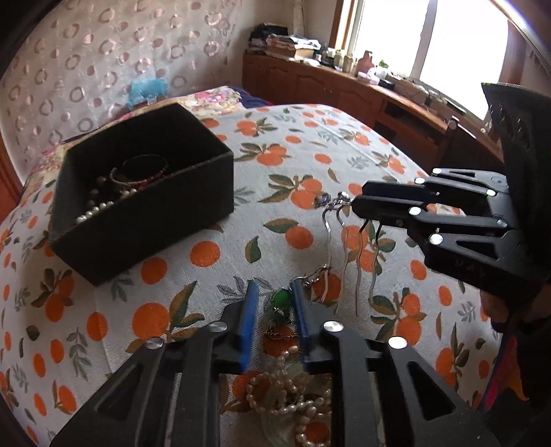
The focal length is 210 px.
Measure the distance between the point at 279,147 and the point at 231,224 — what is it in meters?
0.124

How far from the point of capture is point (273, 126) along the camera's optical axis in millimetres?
265

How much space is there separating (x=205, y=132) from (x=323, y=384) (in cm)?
18.1

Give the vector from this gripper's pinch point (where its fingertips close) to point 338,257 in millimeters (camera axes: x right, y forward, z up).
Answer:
(48, 23, 18)

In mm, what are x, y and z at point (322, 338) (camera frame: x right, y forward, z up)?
(18, 73, -40)

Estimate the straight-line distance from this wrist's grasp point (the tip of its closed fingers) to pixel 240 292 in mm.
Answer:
22

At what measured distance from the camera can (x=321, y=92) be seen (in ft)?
3.965

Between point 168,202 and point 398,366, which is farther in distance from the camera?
point 168,202

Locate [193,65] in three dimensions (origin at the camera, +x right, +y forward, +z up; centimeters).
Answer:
(-73.4, 134.5, 152.2)

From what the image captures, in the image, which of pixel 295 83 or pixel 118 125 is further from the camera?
pixel 295 83

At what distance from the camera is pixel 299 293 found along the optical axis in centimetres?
10.1

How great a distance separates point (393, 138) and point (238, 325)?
4.303 feet

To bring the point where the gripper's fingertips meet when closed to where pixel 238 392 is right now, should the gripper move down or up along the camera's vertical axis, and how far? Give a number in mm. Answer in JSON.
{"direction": "down", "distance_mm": 53}

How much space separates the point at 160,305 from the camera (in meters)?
0.114

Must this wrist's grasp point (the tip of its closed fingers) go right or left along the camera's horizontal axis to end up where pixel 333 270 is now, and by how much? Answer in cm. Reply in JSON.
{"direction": "right", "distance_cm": 4.2}

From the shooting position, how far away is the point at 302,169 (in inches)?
8.29

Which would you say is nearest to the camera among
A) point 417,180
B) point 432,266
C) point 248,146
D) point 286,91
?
point 432,266

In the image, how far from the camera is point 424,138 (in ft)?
2.788

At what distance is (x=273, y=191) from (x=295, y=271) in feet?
0.257

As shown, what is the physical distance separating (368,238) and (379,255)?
1.8cm

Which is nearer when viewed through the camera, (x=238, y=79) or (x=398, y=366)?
(x=398, y=366)

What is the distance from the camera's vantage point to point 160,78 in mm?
1280

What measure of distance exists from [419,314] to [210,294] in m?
0.157

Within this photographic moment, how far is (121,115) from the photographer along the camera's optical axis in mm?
1268

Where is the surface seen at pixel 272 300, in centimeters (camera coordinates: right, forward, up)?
(-0.2, 12.8, -4.1)

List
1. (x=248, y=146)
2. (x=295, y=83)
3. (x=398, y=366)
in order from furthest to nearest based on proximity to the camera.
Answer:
(x=295, y=83), (x=248, y=146), (x=398, y=366)

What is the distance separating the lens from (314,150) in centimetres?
23.8
